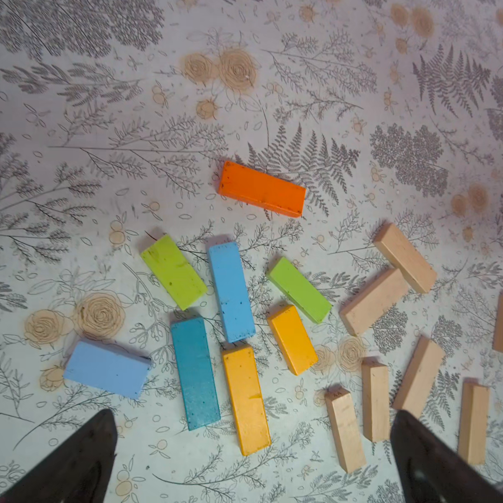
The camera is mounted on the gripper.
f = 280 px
Question: Relative to my gripper, is the green block at [287, 278] on the left or the right?
Answer: right

Question: Relative to my gripper, is the yellow block at [285, 322] on the left or the right?
Answer: right

Question: Relative to my gripper, is the orange block at [246, 184] on the left or the right?
Answer: left

Question: What's the depth of the yellow block at [285, 322] in this frame?
Answer: around 27.9 cm

Question: tcp to the orange block at [246, 184] along the approach axis, how far
Answer: around 21.2 cm

Question: In the camera's picture, would you move the gripper up or down to point at the orange block at [246, 184]?
Answer: up

Question: Estimate the camera's range to the green block at [287, 278].
Answer: around 28.5 cm

